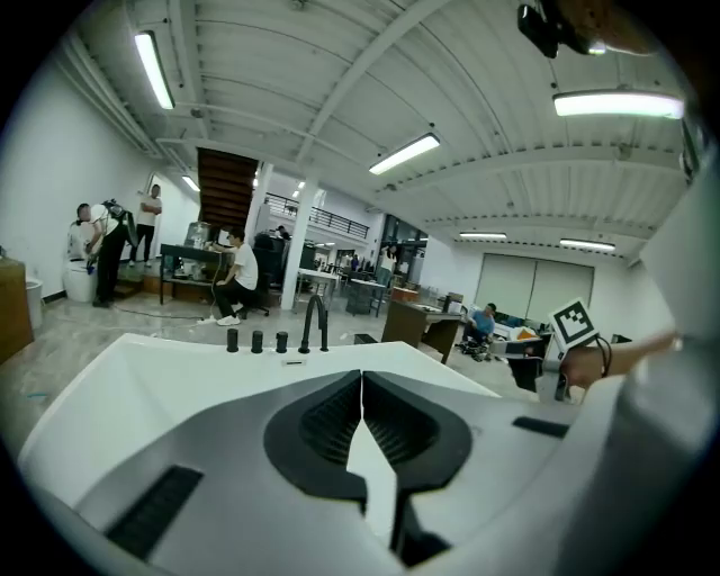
Check the photo: how much farther is the spot at <498, 311> than the spot at <296, 164>? A rough figure will do.
Around 1.6 m.
Check the photo: how much farther is the spot at <368, 231> than the spot at <363, 186>? A rough figure will do.
Around 2.3 m.
Check the photo: how much farther is the spot at <376, 286> than the spot at <362, 137>? A rough figure will do.
Around 1.9 m.
Is the camera more than 0.8 m away from the spot at <446, 146>?
Yep.
Judging from the image, how far is the spot at <296, 164> from the spot at <363, 186>? A rough figure will do.
Around 1.6 m.
